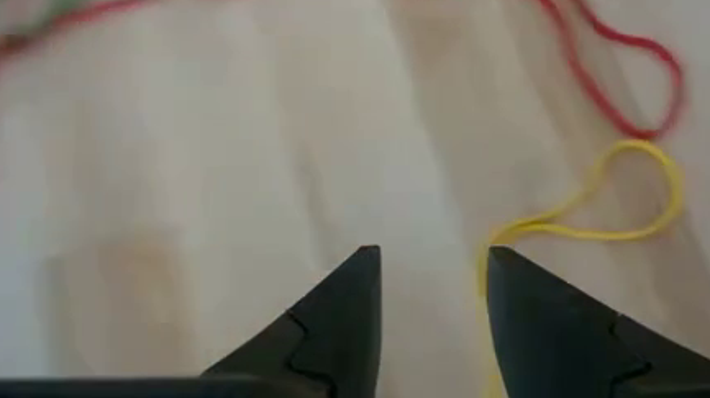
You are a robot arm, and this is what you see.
What's the z-distance of the spot at <113, 310> from the camera? Reply in plain English.
The spot at <113, 310> sits 17.2cm from the camera.
Tell me the distance between the camera and the spot at <194, 207>. Reply in plain English.
From where the picture was taken, the spot at <194, 207> is about 17.8cm away.
What depth would a depth sensor at the camera report for the spot at <31, 307>? Reply in plain English.
The distance between the lens and the spot at <31, 307> is 17.2cm.
Tell me how far into the scene the spot at <428, 344> sits, measured from the camera. Reply in plain English.
From the viewpoint of this photo, the spot at <428, 344> is 16.9cm away.
If I'm looking through this camera, how far away is the spot at <694, 325>? Reply in plain English.
In this image, the depth of the spot at <694, 325> is roughly 17.0cm.
Measure the straight-line distance from the spot at <428, 344> to the spot at <194, 207>. Reply in plain English.
A straight line from the spot at <428, 344> to the spot at <194, 207> would be 8.8cm long.
Is the spot at <540, 63> out past 31cm from the camera? Reply YES or NO.
NO
Camera distance of the spot at <681, 69>? Reply in plain English.
The camera is separated from the spot at <681, 69> by 18.7cm.
